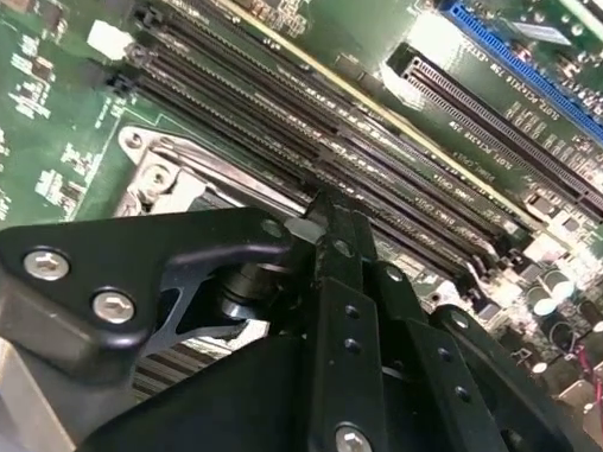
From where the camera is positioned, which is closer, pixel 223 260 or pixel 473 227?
pixel 223 260

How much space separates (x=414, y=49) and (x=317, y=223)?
2.35 inches

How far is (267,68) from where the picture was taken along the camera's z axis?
141 mm

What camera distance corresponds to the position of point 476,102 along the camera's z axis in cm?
14.0

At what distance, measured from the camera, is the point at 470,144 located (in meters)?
0.15

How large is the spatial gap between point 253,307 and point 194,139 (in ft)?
0.23

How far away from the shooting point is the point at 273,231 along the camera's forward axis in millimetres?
110

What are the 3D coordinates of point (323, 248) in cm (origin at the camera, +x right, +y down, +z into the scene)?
(0.5, 0.6, 11.5)

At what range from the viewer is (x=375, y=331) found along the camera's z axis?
8.9 cm

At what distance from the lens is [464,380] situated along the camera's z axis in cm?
8.5

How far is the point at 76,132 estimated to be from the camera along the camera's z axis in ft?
0.51

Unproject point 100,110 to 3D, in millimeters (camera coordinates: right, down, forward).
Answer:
(-64, -37, 151)

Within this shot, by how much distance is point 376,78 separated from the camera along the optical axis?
0.15 m

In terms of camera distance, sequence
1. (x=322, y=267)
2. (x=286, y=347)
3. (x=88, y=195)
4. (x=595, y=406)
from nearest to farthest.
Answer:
(x=286, y=347) < (x=322, y=267) < (x=88, y=195) < (x=595, y=406)

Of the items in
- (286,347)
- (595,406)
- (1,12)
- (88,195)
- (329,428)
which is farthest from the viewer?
(595,406)

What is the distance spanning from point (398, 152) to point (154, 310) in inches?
4.16

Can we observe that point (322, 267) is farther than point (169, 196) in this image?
No

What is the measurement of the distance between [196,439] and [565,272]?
0.17m

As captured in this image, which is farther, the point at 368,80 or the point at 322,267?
the point at 368,80

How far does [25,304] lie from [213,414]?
30 millimetres

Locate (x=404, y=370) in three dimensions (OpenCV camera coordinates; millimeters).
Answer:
(20, 28, 91)

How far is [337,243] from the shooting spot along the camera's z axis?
123mm

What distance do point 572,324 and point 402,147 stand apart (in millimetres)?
108
